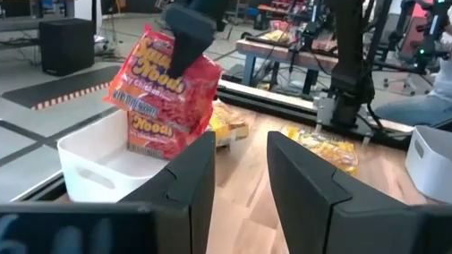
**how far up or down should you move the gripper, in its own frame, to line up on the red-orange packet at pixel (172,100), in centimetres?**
9.1 down

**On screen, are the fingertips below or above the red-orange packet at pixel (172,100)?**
below

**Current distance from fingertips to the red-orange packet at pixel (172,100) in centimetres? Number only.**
30.8

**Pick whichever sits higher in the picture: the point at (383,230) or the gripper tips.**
the gripper tips

